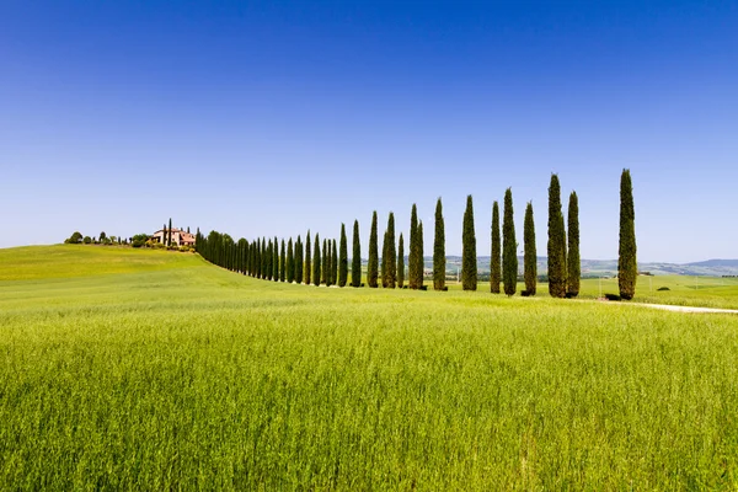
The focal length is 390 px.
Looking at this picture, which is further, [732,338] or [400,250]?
[400,250]

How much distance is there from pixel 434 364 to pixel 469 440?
2365 millimetres

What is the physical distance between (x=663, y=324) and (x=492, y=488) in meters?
9.30

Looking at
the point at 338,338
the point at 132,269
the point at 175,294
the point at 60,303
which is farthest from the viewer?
the point at 132,269

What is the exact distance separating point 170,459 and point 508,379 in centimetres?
379

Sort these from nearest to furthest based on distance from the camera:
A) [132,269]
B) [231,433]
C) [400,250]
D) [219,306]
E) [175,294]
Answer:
1. [231,433]
2. [219,306]
3. [175,294]
4. [400,250]
5. [132,269]

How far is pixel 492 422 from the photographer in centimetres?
374

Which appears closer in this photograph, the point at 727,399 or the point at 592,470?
the point at 592,470

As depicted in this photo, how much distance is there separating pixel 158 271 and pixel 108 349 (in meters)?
57.6

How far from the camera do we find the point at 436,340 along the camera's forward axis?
23.6ft

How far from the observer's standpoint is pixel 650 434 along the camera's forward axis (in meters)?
3.45

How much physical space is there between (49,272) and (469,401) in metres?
65.8

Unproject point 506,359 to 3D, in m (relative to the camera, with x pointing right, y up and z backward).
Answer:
(2.06, -1.71, -5.79)

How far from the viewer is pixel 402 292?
3123 cm

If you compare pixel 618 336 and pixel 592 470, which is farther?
pixel 618 336

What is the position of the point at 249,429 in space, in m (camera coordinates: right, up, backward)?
(-1.07, -1.64, -3.44)

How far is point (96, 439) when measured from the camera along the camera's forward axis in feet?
10.4

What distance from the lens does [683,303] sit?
23562mm

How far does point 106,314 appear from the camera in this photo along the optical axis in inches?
500

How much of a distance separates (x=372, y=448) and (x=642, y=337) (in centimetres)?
693

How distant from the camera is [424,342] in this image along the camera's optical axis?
689cm

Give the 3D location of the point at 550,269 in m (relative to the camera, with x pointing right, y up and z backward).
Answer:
(14.53, -1.92, -30.91)

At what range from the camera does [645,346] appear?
6863mm
